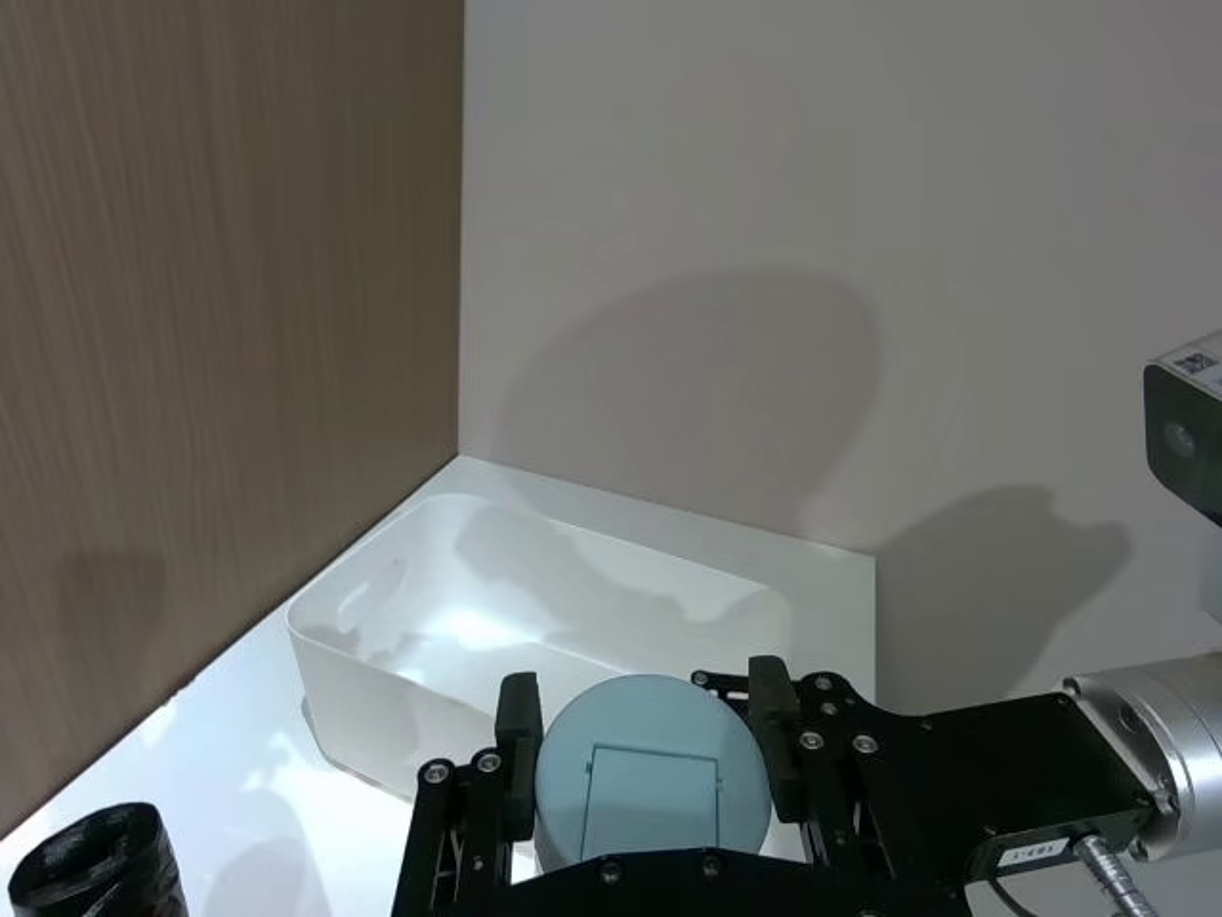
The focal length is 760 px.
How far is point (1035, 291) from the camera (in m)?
0.643
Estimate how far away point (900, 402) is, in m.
0.716
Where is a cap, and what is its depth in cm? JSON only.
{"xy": [650, 776], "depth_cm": 16.3}
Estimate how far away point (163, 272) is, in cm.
45.8
